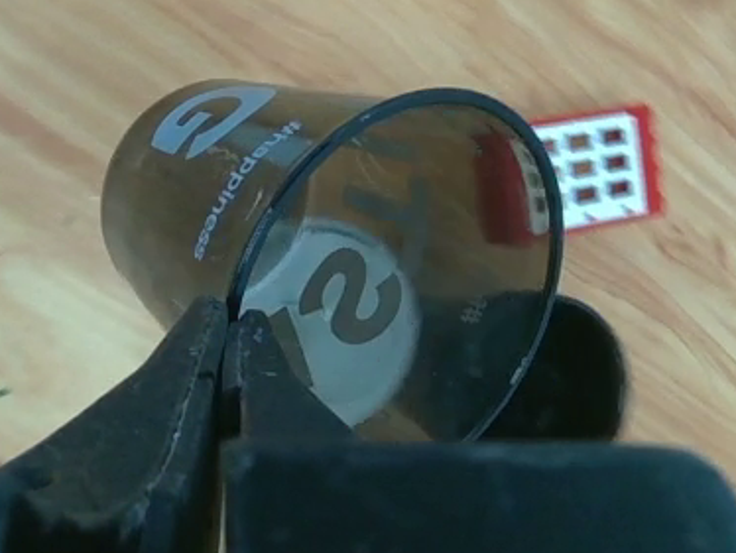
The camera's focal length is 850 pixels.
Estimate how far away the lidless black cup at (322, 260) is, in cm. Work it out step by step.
Real span ≈ 10.1 cm
Endpoints: (111, 253), (559, 269)
Span in the image = √((559 - 111)² + (269 - 253)²) = 448 px
Depth = focal length · real span / span in the image = 850 · 10.1 / 448 = 19.2 cm
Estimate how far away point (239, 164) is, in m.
0.158
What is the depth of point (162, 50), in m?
0.421
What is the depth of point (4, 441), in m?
0.403
